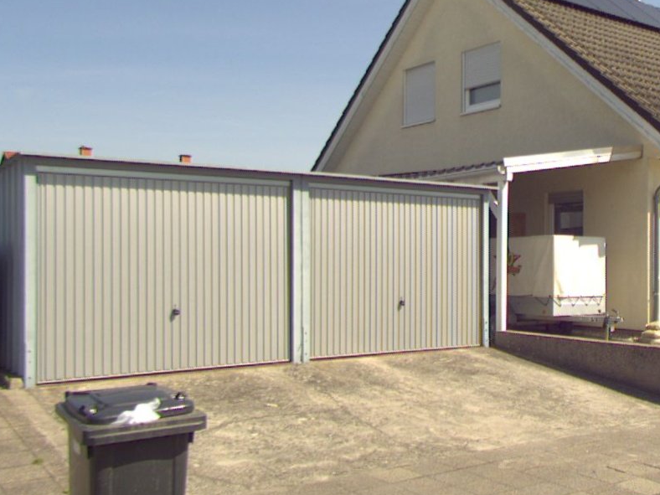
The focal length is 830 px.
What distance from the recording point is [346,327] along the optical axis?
9.71 m

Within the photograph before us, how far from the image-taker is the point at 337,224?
31.8 ft

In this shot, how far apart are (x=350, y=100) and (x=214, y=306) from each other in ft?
37.1

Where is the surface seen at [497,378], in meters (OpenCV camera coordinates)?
(1.83, 1.37, 8.89)

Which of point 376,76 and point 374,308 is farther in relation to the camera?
point 376,76

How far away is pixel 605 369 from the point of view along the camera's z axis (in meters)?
9.20

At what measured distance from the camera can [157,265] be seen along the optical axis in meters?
8.63

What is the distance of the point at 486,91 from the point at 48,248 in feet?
34.4

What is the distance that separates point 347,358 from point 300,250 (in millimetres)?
1333

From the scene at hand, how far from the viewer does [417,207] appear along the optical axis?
1027 centimetres

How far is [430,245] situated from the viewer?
34.0 feet

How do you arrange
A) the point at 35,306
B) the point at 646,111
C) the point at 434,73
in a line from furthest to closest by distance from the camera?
the point at 434,73 → the point at 646,111 → the point at 35,306

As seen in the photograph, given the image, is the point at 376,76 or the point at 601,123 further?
the point at 376,76

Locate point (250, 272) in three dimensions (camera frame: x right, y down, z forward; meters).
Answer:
(-0.82, 0.26, 9.13)

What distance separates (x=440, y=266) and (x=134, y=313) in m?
3.82

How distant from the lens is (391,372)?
9058 millimetres

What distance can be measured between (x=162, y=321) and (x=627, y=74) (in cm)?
869

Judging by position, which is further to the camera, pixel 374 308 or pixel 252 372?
pixel 374 308

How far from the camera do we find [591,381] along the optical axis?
9.00 metres

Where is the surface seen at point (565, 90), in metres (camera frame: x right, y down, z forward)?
(4.12, -2.63, 14.10)

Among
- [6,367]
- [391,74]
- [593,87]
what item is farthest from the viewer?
[391,74]

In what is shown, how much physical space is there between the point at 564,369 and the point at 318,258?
3.13 m

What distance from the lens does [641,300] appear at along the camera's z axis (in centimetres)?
1266
